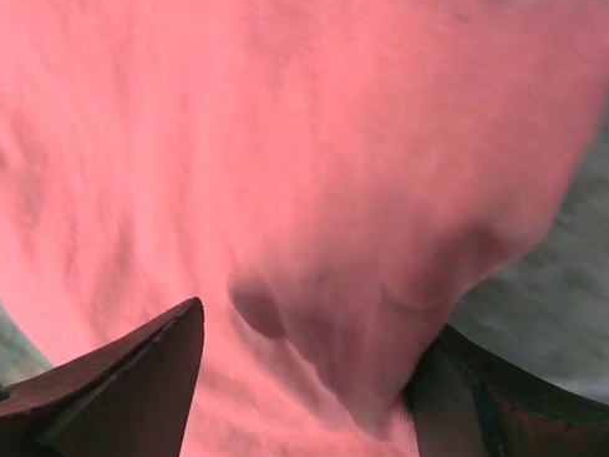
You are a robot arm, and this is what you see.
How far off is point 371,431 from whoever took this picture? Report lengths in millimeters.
143 mm or so.

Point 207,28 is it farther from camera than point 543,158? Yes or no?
yes

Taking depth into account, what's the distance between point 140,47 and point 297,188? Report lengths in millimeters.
66 mm

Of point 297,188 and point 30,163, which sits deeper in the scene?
Point 30,163 is deeper.

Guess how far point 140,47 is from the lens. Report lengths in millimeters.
Maybe 149 mm.

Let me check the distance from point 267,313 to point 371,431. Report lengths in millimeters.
My estimate is 47 mm.

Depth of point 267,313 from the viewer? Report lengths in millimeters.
About 151 mm from the camera.

